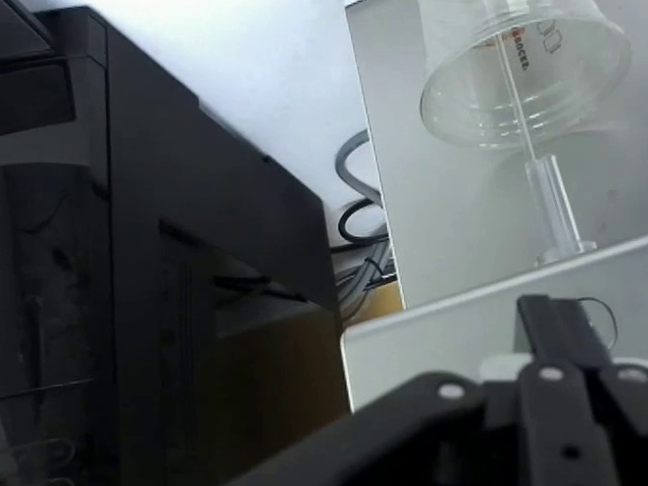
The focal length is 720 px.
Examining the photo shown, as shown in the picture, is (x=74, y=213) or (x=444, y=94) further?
(x=74, y=213)

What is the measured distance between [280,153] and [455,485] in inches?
20.81

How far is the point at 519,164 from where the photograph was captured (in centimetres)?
36.7

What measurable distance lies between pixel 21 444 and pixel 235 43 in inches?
11.29

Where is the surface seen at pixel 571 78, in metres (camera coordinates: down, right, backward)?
(-0.082, 0.123, -0.349)

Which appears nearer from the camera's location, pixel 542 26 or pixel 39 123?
pixel 542 26

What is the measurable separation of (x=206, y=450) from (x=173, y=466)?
6.0 centimetres

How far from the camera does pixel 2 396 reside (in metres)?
0.36

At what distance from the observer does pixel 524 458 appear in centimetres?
9.4

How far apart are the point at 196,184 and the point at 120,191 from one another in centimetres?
8.6

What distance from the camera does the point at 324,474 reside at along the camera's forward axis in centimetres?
9.8

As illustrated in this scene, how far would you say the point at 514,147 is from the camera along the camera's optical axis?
0.36m

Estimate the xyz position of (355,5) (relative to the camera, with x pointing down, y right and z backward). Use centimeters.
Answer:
(-14.7, 2.0, -45.3)

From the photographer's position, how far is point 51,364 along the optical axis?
0.36m

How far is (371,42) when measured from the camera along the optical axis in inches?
17.27

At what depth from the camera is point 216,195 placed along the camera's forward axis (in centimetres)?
52.9

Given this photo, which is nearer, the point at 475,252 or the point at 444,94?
the point at 444,94

